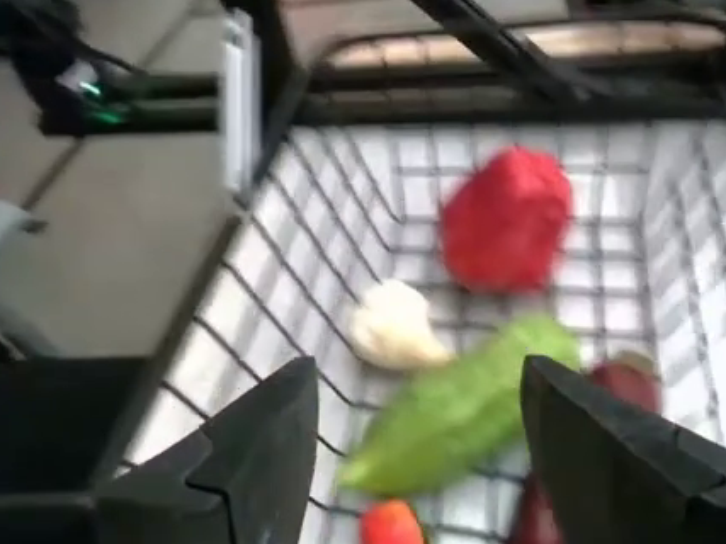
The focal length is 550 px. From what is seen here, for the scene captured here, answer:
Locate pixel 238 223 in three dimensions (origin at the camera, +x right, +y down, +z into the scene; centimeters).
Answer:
(-8.6, -3.3, 38.8)

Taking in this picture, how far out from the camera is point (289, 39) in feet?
1.298

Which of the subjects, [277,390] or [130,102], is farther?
[130,102]

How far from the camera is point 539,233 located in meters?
0.272

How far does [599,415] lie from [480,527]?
20.4 cm

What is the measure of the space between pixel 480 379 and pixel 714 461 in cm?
17.6

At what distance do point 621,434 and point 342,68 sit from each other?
0.447 meters

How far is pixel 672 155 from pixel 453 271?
218 mm

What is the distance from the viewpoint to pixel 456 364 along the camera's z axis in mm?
249

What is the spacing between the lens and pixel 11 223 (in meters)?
0.675

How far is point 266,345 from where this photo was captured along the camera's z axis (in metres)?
0.345

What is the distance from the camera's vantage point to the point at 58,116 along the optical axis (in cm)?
52.1

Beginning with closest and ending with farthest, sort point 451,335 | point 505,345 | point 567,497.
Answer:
point 567,497 → point 505,345 → point 451,335

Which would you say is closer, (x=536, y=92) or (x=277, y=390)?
(x=277, y=390)

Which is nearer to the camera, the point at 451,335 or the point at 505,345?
the point at 505,345

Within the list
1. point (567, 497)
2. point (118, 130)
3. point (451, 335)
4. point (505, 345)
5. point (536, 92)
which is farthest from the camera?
point (118, 130)

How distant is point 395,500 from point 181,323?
6.60 inches

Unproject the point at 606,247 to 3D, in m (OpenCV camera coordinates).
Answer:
(0.155, -0.015, 0.353)

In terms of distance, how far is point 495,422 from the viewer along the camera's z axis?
0.773 ft

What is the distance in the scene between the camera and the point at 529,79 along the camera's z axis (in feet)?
1.275

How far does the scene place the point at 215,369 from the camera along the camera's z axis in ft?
1.069

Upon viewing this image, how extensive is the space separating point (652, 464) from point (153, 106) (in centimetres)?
52.7

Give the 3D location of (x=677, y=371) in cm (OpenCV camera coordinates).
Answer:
(16.5, 5.2, 28.7)
